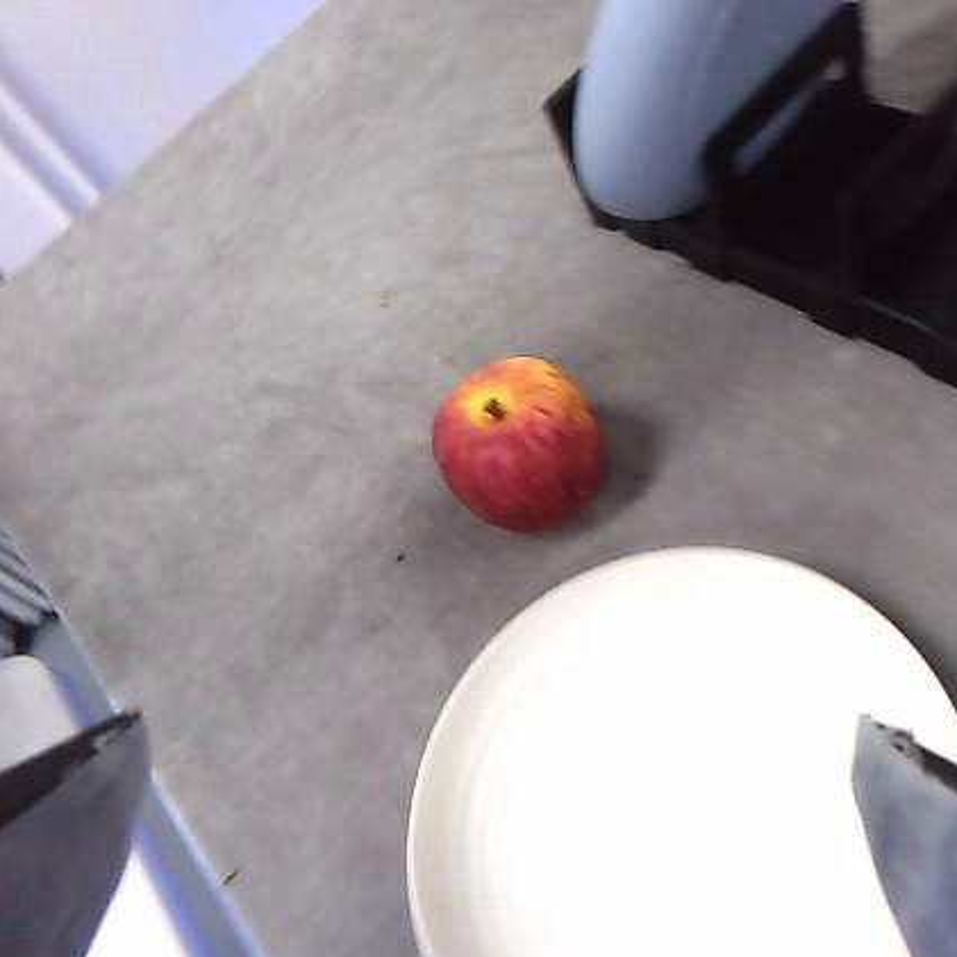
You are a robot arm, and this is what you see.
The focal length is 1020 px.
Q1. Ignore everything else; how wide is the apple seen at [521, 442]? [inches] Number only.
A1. 3.1

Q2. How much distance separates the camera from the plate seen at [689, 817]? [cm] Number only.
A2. 37.5

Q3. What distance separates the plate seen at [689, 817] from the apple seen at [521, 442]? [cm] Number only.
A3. 16.2

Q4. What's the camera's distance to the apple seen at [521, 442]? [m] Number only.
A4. 0.423

